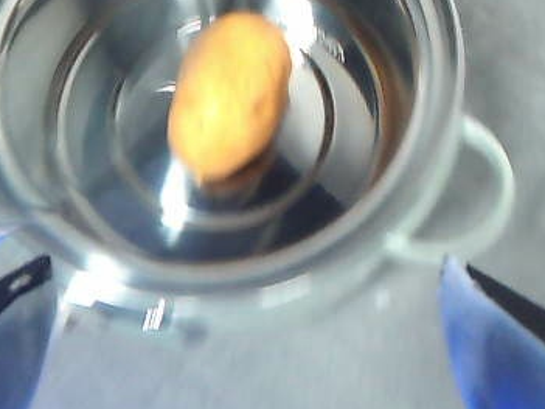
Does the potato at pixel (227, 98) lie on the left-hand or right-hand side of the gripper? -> Left
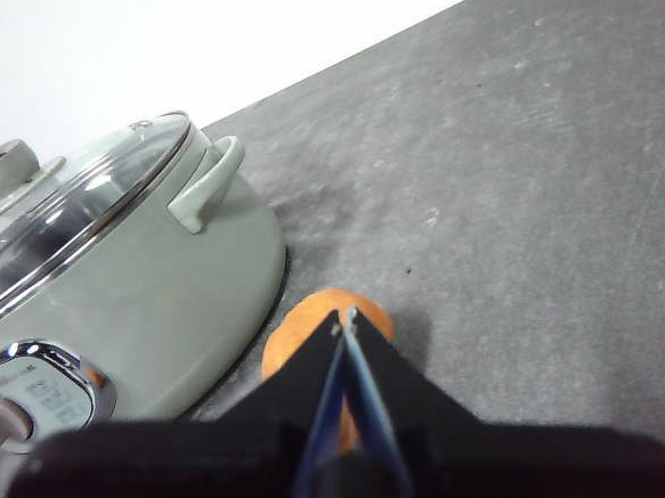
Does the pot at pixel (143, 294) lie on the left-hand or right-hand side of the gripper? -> Left
